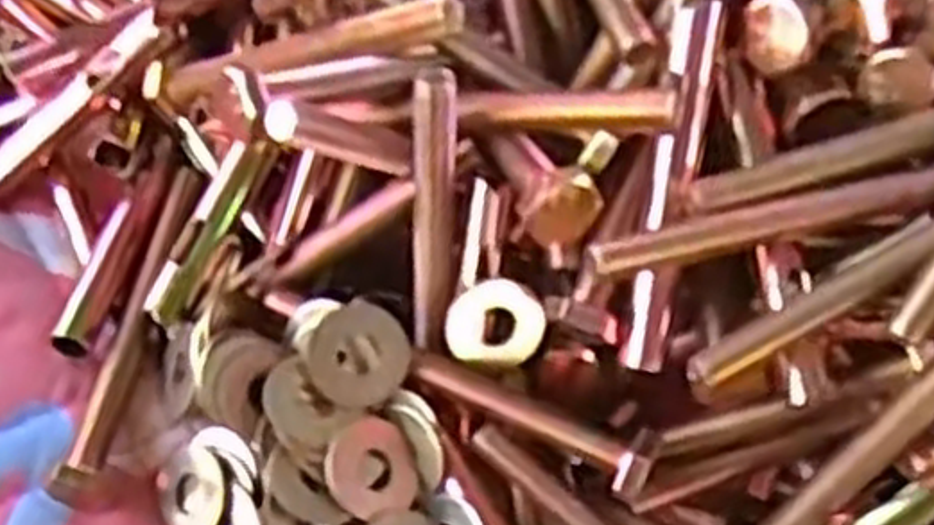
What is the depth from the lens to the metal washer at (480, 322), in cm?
31.0
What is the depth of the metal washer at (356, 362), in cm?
30.6
